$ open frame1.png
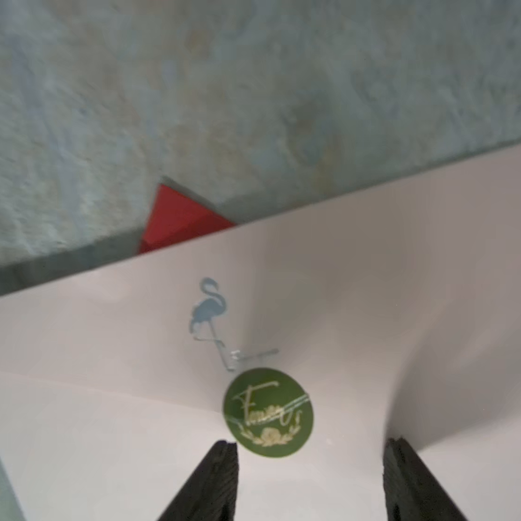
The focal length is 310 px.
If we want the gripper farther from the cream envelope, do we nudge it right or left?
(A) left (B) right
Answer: A
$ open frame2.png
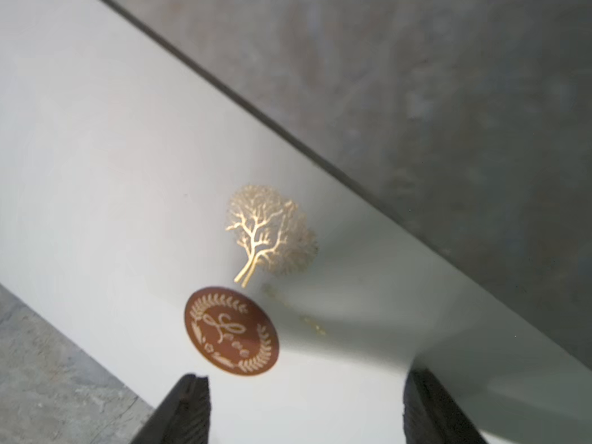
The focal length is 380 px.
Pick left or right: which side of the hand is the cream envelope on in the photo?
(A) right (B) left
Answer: B
